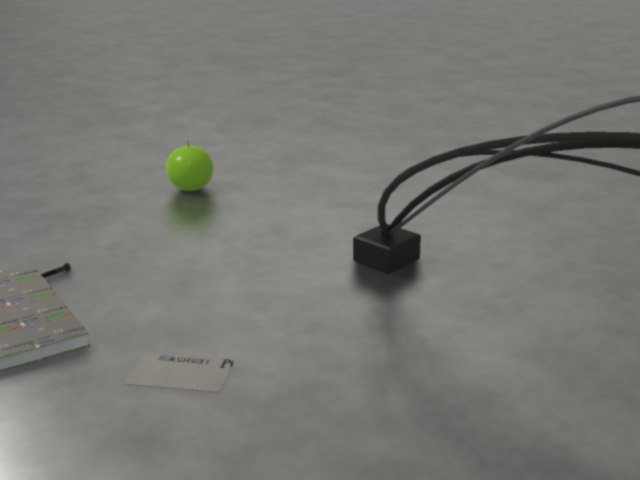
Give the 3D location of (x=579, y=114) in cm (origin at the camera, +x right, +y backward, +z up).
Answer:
(20.1, -67.5, 9.7)

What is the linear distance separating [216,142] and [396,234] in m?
0.55

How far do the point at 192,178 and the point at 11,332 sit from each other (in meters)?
0.42

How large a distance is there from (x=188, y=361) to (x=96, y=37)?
1.77 metres

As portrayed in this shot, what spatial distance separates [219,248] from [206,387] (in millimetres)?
305

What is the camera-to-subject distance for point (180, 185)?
3.942ft

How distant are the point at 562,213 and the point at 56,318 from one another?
2.122 feet

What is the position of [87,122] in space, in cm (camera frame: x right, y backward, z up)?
(-41.7, -156.3, 21.1)

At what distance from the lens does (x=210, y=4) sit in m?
2.92

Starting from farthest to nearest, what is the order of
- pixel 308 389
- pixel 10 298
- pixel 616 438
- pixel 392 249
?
pixel 392 249
pixel 10 298
pixel 308 389
pixel 616 438

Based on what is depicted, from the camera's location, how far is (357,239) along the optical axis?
0.98m

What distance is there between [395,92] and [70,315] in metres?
1.05

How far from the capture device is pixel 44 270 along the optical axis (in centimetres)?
98.4

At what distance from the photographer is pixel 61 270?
3.192 ft

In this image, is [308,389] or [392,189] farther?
[392,189]

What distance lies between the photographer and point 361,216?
1127 millimetres

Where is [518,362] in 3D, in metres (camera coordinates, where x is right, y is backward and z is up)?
(0.180, -0.791, -0.111)

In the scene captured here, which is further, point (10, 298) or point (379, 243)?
point (379, 243)

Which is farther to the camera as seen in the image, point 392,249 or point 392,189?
point 392,249

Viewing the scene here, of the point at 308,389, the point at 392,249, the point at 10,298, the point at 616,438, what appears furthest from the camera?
the point at 392,249

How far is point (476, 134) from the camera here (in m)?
1.47

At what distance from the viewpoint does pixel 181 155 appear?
1.19m

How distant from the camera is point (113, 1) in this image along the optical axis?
3013 mm
